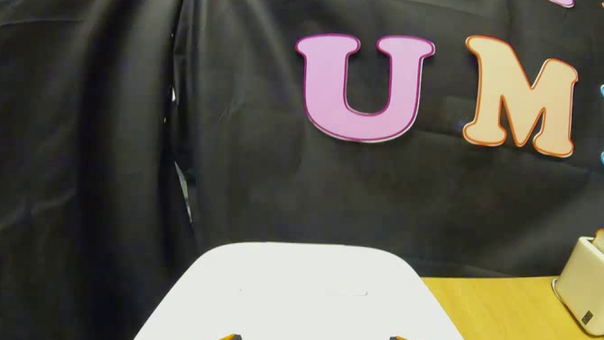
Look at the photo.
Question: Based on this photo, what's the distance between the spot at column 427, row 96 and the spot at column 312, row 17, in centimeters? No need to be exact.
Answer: I'd say 34 centimeters.

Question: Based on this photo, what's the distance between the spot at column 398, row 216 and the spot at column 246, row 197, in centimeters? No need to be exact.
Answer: I'd say 38 centimeters.

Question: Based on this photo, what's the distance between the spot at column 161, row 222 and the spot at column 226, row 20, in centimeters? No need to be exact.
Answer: I'd say 58 centimeters.

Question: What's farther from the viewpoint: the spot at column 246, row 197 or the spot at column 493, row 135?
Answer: Looks like the spot at column 246, row 197.

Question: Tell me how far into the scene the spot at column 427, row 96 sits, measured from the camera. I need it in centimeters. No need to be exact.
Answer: 58 centimeters or so.

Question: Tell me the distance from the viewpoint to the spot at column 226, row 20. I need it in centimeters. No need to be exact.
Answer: It's about 62 centimeters away.

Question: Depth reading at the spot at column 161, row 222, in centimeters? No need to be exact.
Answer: It's roughly 61 centimeters from the lens.

